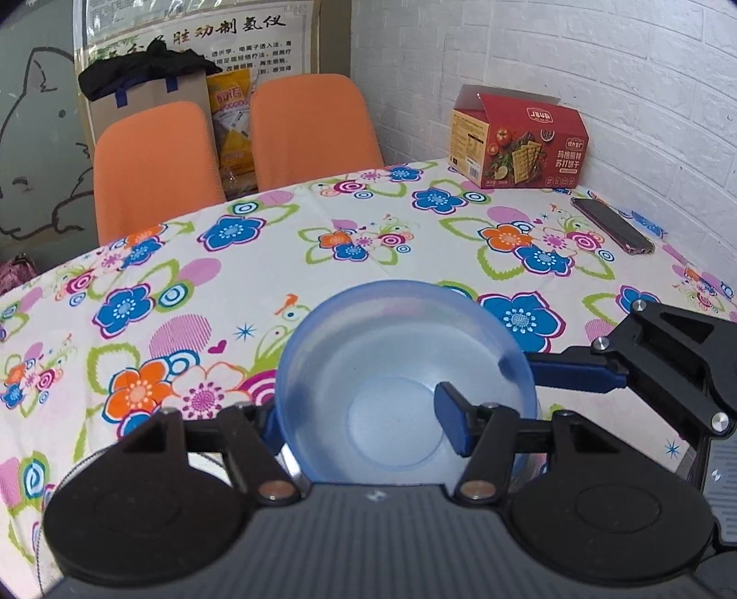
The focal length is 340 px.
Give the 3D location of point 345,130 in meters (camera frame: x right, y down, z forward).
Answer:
(-0.101, -0.504, 0.892)

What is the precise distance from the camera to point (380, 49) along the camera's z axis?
951 millimetres

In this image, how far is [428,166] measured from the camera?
57.7 centimetres

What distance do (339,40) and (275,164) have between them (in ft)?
2.407

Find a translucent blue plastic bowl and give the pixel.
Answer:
(396, 369)

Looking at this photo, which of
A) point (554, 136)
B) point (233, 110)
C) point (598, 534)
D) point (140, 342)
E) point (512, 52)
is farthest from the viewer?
point (233, 110)

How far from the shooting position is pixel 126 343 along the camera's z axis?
254 millimetres

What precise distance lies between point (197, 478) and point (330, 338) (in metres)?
0.088

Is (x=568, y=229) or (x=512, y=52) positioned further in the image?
(x=512, y=52)

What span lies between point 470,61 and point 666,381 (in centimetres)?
86.2

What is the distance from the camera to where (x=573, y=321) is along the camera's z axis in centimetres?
29.0

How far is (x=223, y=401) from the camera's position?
221mm

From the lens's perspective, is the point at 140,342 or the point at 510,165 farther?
the point at 510,165

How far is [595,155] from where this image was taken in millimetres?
505

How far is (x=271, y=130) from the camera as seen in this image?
79.6 centimetres

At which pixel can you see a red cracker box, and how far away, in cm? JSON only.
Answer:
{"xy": [518, 138], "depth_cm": 45.8}

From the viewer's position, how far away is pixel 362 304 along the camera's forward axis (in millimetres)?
147

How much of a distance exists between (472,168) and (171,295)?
468 millimetres

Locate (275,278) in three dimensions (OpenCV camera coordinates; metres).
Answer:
(-0.103, -0.027, 0.327)

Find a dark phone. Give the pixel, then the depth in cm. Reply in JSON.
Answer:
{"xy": [613, 226], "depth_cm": 42.8}
